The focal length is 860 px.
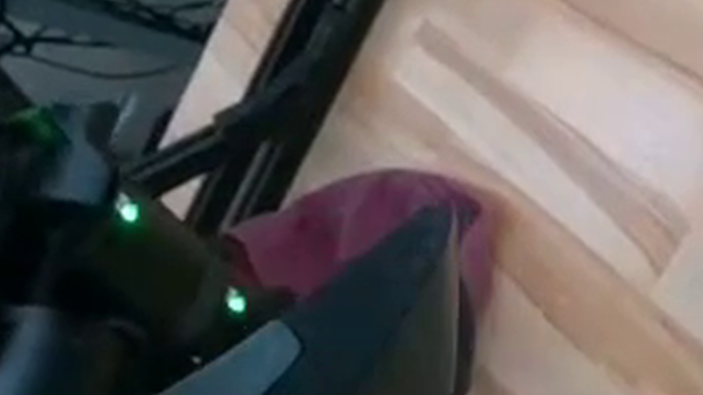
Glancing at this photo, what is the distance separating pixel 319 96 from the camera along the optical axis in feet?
1.97

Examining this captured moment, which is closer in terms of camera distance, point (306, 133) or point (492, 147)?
point (492, 147)

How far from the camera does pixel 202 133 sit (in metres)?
0.59

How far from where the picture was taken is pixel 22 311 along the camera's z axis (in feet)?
0.89

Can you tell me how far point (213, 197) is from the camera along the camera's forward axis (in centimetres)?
66.6

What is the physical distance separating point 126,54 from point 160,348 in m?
1.53

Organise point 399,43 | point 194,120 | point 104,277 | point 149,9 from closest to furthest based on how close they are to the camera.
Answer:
point 104,277, point 399,43, point 194,120, point 149,9

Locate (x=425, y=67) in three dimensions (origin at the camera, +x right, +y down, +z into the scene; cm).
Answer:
(4.7, -8.1, 53.7)

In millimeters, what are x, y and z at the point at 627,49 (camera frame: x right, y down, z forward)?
(139, -75, 416)

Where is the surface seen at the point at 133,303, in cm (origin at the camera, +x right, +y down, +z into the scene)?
(-6.6, 3.2, 29.7)

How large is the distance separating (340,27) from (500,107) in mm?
148

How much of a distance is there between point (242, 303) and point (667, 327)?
0.611ft

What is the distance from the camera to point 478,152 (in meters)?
0.49

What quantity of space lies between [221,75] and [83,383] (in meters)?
0.49

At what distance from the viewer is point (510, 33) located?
482 mm

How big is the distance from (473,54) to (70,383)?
0.31 m

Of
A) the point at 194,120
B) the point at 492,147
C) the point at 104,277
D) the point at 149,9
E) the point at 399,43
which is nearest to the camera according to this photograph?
the point at 104,277

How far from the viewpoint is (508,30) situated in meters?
0.48

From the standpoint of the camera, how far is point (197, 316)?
0.31 m

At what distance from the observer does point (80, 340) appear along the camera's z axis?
0.27 metres

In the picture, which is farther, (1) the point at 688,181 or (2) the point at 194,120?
(2) the point at 194,120

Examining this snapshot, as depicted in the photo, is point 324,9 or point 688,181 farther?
point 324,9

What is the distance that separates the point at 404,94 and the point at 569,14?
5.27 inches
